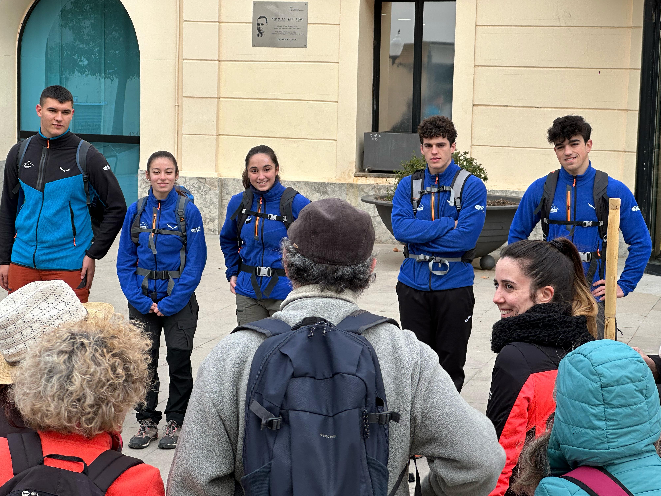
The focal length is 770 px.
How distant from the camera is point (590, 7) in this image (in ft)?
35.2

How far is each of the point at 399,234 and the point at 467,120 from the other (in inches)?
276

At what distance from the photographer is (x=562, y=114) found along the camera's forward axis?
36.1 feet

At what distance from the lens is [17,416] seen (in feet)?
7.23

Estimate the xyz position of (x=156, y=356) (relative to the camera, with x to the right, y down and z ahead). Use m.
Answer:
(-1.06, 0.66, 4.69)

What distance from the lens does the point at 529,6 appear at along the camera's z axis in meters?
10.9

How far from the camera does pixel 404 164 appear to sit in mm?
9985

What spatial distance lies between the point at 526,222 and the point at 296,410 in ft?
11.1

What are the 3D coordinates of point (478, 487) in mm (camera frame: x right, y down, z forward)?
(374, 606, 1943)

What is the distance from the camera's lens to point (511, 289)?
2.78m

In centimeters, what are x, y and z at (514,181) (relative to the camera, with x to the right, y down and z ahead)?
(270, -98, 1128)

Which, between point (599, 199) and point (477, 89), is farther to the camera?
point (477, 89)

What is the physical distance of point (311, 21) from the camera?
1168cm

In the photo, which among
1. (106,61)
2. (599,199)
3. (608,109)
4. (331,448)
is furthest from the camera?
(106,61)

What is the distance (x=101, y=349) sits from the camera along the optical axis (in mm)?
1943

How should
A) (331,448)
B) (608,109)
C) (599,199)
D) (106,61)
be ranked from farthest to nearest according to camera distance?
(106,61), (608,109), (599,199), (331,448)

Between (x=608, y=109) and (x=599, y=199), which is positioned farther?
(x=608, y=109)

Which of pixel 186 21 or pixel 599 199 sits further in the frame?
pixel 186 21

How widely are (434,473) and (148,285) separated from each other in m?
2.89

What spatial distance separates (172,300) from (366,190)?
7.48 metres

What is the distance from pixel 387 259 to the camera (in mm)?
10524

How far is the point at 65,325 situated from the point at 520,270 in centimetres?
158

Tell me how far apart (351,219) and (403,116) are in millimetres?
10945
